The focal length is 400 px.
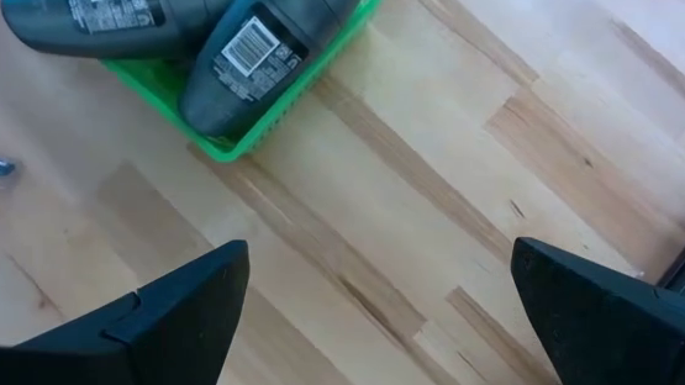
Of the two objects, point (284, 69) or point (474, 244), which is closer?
point (284, 69)

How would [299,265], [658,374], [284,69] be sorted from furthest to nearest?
[299,265] → [284,69] → [658,374]

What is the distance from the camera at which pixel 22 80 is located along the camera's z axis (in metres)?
0.256

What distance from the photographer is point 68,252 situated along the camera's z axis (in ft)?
0.796

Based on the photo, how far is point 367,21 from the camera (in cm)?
27.2

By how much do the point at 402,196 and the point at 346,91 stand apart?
0.078 metres

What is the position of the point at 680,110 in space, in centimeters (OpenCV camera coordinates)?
(23.7, -5.8, 27.2)

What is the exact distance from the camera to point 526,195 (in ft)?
0.850

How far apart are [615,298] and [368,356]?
0.192 meters

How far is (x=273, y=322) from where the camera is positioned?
0.242 metres

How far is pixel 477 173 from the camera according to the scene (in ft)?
0.852

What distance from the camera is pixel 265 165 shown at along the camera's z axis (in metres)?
0.255

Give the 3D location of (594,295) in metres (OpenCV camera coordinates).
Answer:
(0.048, 0.020, 0.075)

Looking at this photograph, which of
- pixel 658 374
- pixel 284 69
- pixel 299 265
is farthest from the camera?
pixel 299 265

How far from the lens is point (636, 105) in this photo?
0.891ft

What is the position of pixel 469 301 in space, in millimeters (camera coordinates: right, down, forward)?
(80, 68, 248)

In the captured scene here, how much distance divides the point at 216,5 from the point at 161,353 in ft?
0.587

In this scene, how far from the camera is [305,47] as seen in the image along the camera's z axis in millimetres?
186

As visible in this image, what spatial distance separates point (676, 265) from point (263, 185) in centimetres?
27.1

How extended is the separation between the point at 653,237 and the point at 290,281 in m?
0.240

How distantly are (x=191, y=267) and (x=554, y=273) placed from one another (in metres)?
0.079

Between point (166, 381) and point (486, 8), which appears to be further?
point (486, 8)
